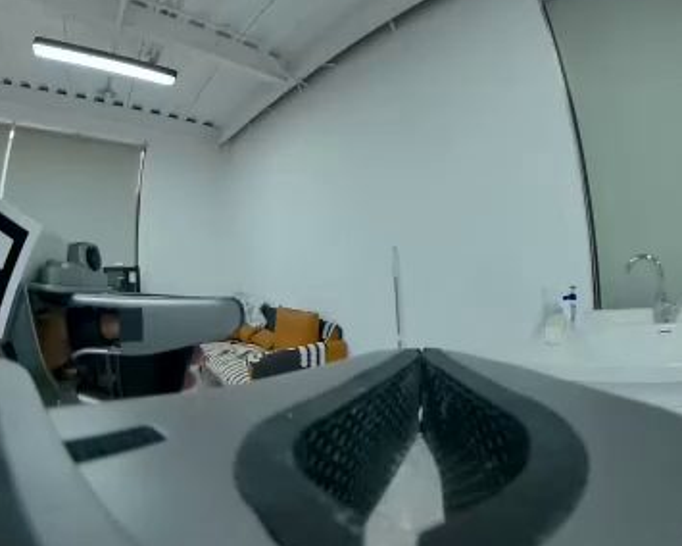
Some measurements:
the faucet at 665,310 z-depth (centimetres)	63.1
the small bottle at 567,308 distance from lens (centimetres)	89.7
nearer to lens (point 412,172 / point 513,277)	point 513,277
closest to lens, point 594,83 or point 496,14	point 594,83
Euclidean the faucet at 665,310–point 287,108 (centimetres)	321.4
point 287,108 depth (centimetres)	267.9
